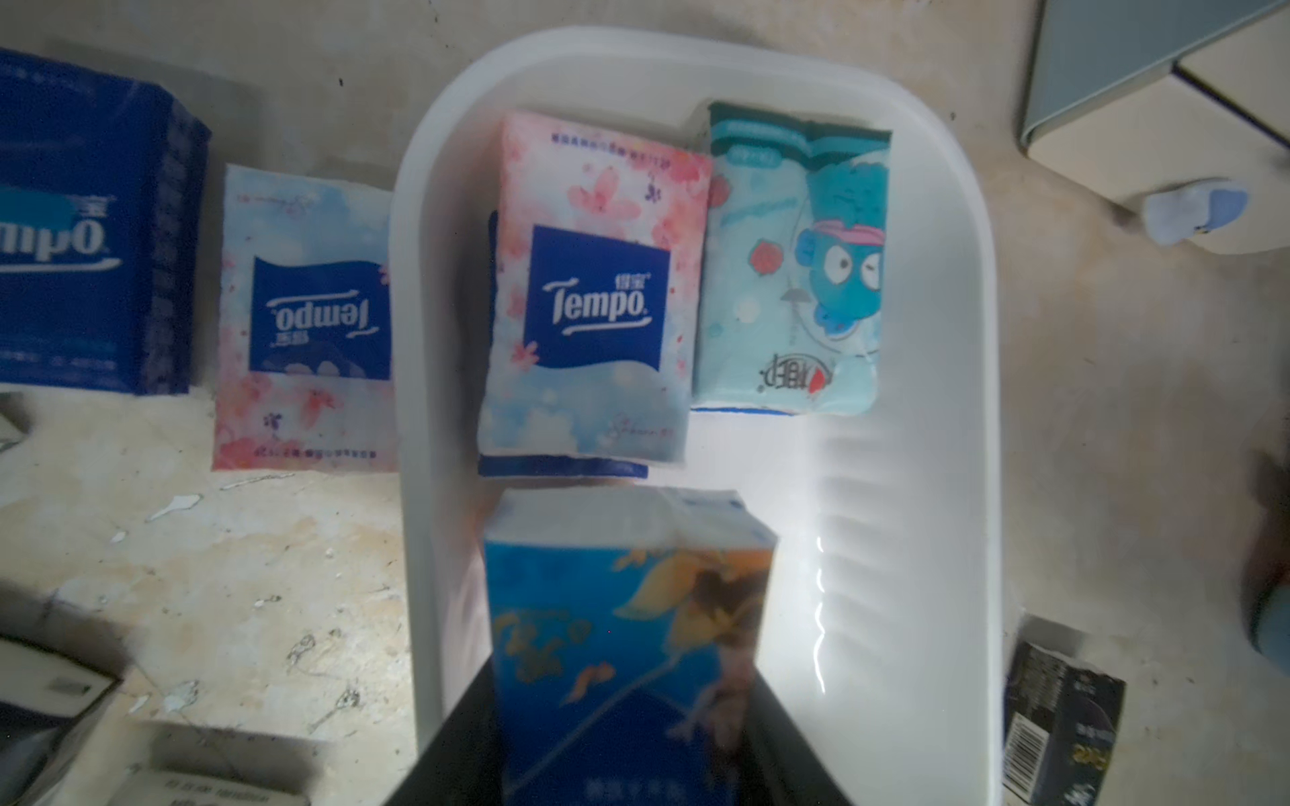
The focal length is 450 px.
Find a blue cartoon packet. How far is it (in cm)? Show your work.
Position in the image: (790, 303)
Opposite edges: (784, 411), (801, 121)
Size in the image = sqrt((801 - 784)^2 + (411 - 121)^2) = 290 px
Physical size ≈ 7.4 cm
Depth = focal length * physical size / size in the image = 450 * 7.4 / 290 = 11.5 cm
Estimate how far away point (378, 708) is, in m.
0.153
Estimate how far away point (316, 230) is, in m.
0.120
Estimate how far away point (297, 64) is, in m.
0.143
